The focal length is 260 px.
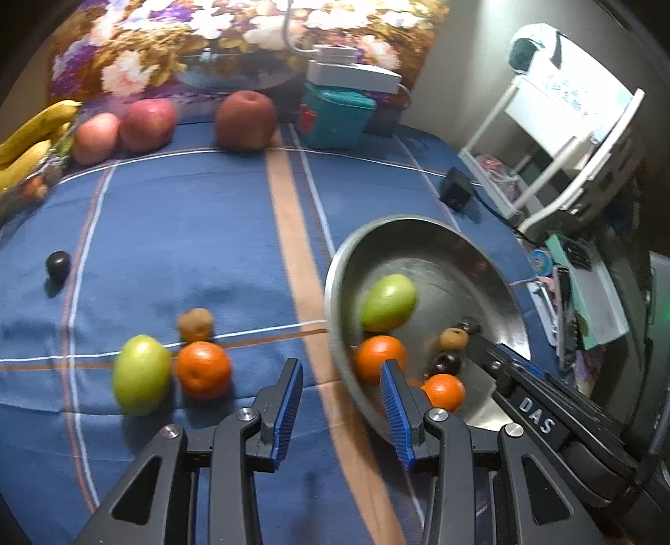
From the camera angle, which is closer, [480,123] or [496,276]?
[496,276]

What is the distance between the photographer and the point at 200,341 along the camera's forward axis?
0.149 m

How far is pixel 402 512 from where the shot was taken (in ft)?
0.423

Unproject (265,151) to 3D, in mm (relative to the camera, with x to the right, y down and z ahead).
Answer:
(-84, -150, 286)

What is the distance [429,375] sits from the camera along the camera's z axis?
19.7 centimetres

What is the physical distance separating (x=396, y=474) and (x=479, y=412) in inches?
4.10

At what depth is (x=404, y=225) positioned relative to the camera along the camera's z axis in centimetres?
24.8

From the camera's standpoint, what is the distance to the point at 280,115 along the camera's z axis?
0.333 m

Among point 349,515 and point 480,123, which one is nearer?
point 349,515

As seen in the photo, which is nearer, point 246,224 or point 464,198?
point 246,224

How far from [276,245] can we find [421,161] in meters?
0.328

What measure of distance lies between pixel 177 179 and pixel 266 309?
0.572ft

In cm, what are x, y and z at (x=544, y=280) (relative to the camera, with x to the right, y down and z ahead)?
(37.5, 0.5, 35.5)

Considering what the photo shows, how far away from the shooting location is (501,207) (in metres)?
0.486

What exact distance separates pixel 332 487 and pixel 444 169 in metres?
0.501

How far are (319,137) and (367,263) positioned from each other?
0.638 ft

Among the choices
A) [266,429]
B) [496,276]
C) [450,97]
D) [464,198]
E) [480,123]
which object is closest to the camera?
[266,429]

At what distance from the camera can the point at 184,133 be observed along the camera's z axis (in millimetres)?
270

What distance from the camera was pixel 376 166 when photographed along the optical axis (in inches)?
13.56

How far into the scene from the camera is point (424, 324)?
23.0 centimetres

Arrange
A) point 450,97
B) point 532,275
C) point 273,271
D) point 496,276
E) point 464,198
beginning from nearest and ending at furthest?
point 273,271 → point 496,276 → point 464,198 → point 532,275 → point 450,97

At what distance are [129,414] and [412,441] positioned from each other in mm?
174

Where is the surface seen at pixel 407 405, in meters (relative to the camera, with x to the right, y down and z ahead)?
(0.026, 0.047, 0.082)
